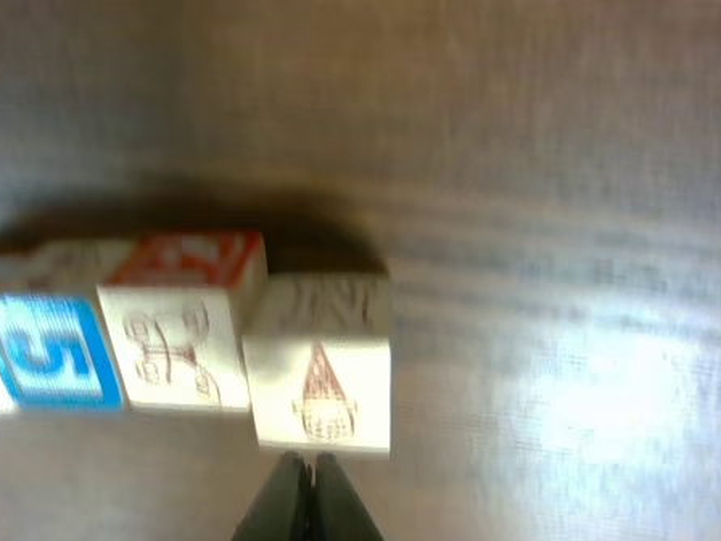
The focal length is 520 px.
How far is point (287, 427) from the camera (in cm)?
11.5
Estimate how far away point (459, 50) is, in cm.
10.3
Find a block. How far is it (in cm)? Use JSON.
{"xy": [316, 338], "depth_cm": 10.5}
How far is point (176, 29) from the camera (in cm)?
10.9
